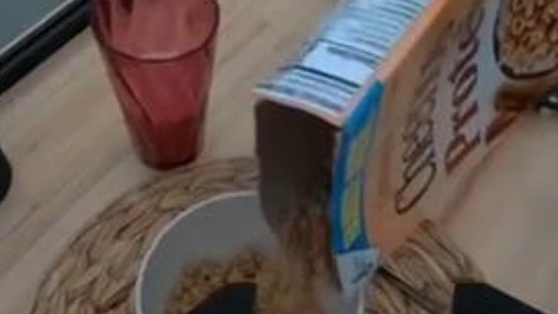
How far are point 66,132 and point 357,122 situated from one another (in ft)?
1.330

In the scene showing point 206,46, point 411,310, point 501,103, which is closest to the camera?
point 501,103

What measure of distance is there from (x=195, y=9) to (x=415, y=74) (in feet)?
0.863

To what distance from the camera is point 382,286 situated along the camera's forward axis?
20.89 inches

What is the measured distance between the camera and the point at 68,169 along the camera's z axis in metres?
0.576

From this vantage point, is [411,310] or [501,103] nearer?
[501,103]

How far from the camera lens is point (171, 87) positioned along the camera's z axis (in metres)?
0.485

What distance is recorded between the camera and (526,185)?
60.6cm

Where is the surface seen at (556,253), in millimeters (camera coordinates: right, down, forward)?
(244, 85, 569)

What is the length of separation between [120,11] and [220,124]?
0.152 m

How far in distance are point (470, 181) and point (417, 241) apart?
8.6cm

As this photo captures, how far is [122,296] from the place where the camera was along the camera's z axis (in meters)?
0.509

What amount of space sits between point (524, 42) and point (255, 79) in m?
0.302

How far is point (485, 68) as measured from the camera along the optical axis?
378mm

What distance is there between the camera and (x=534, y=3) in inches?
15.35

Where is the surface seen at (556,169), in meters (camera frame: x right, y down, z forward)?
(0.264, 0.012, 0.619)

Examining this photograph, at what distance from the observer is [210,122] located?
2.022 feet

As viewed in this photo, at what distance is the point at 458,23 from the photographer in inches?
11.85

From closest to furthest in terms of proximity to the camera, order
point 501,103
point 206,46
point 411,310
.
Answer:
point 501,103 → point 206,46 → point 411,310

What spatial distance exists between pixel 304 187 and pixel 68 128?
0.369 metres

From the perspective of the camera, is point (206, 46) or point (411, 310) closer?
point (206, 46)

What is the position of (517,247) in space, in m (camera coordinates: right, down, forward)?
(0.209, 0.079, 0.568)
